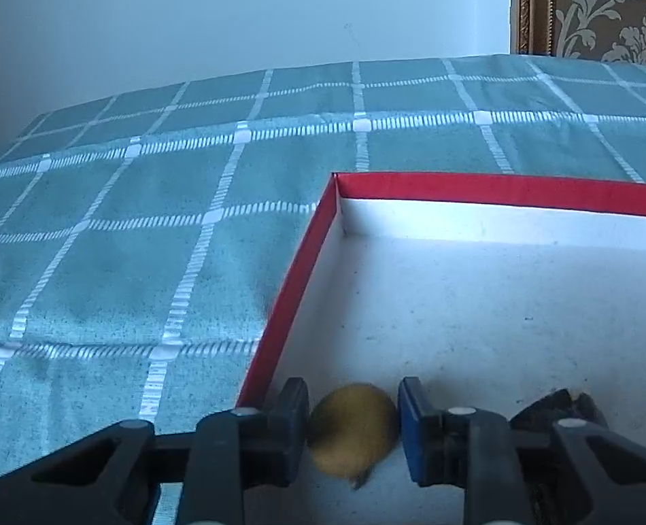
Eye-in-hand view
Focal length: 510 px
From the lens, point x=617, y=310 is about 0.19 metres away.
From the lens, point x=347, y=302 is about 0.22 metres away.
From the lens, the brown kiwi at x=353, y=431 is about 0.14 metres away.
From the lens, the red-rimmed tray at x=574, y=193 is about 0.22 metres away.
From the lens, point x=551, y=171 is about 0.30 metres away.
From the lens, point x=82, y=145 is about 0.42 metres away.
